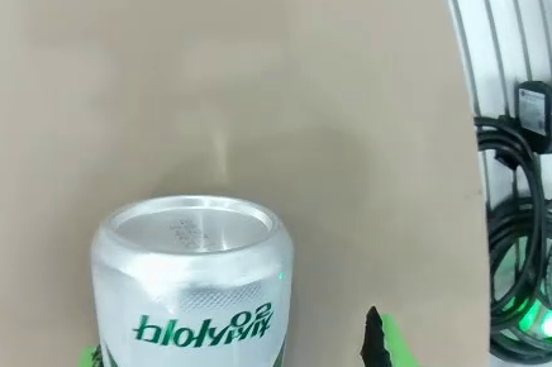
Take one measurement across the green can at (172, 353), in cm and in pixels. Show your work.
True span ~ 4.5 cm
Endpoints: (102, 362), (285, 340)
Apparent span = sqrt((285 - 102)**2 + (362 - 340)**2) = 184 px
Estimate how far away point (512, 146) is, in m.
0.287
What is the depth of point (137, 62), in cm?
12.3
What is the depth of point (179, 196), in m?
0.137
